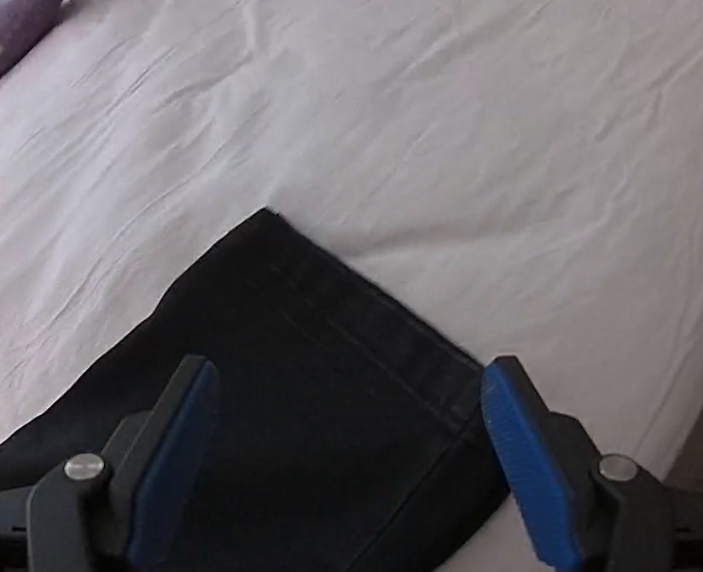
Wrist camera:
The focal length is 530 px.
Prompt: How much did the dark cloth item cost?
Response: I can't tell from a photo.

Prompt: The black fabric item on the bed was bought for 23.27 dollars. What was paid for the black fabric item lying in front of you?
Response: It was bought for 23.27 dollars.

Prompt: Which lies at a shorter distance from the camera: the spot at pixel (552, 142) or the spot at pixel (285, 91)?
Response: spot at pixel (552, 142)

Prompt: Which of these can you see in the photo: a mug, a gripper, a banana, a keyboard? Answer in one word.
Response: Gripper

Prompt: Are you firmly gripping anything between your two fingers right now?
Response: No, my fingers are wide open and nothing is clamped between them.

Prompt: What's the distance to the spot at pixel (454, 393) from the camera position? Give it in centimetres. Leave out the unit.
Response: 20.5

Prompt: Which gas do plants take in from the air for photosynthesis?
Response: Carbon dioxide

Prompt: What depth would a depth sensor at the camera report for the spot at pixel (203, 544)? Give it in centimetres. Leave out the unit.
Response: 20.0

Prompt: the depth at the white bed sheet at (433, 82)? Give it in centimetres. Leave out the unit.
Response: 32.9

